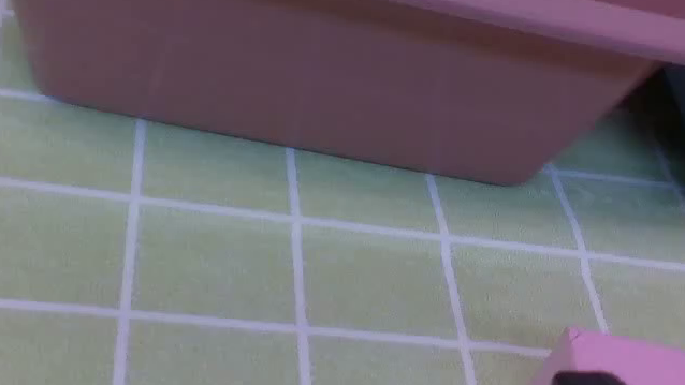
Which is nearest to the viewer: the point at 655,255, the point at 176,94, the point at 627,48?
the point at 627,48

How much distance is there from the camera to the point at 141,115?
295 millimetres

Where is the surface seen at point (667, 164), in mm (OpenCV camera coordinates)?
(120, -10, 362)

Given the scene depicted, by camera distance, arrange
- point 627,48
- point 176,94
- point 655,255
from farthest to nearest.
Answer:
point 655,255, point 176,94, point 627,48

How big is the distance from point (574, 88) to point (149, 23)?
0.12 meters

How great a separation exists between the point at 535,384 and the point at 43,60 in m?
0.16

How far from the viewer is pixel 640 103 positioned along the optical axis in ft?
1.26

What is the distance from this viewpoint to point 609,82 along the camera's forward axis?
27.0 centimetres

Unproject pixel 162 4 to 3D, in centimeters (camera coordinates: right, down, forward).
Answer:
(-4.6, -4.8, 24.8)

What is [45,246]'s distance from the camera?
0.843 feet

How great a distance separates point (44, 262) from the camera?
0.25 metres

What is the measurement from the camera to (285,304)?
0.27 meters

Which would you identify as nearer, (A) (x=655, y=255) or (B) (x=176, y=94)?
(B) (x=176, y=94)

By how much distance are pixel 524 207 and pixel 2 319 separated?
0.17 m

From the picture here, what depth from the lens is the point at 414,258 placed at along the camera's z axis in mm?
292

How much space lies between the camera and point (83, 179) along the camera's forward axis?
0.907 ft

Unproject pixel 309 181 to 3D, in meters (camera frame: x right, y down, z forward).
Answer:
(-0.010, -0.003, 0.302)

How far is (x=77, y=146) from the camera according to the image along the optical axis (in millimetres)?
284

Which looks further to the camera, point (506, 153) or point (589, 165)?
point (589, 165)

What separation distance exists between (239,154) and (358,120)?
3.9cm

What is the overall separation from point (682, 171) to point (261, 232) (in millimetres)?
170

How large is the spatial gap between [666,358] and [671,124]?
6.24 inches
